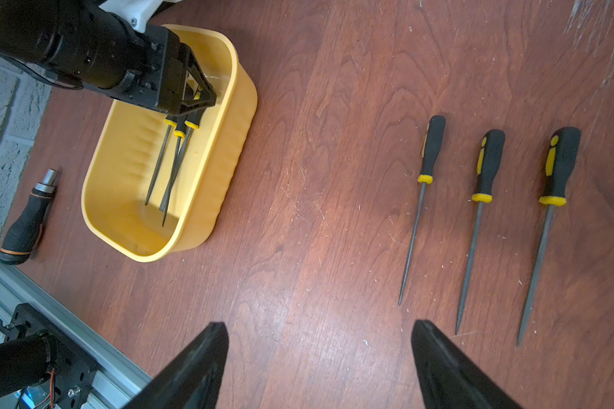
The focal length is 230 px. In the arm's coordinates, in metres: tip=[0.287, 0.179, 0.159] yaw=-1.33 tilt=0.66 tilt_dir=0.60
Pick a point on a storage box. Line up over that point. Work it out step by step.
Storage box: at (230, 154)
Going straight down, the gripper lands at: (361, 280)
Offset right in the picture ~ -0.148 m
Offset up in the picture ~ 0.129 m
Picture right, in the arm's axes = (cos(yaw), sin(yaw)) = (cos(-1.33), sin(-1.33)) = (0.238, -0.971)
Picture up, in the arm's axes = (-sin(yaw), cos(yaw)) = (0.971, 0.238)
Move = offset right * picture right + offset up * picture up = -0.148 * (0.238, -0.971) + 0.129 * (0.971, 0.238) = (0.090, 0.174) m
New position = tip + move = (0.287, 0.179) + (0.090, 0.174) = (0.377, 0.353) m
Distance to move = sqrt(0.090**2 + 0.174**2) = 0.196 m
Lined up before moving (within 0.02 m)? 0.196 >= 0.02, so no
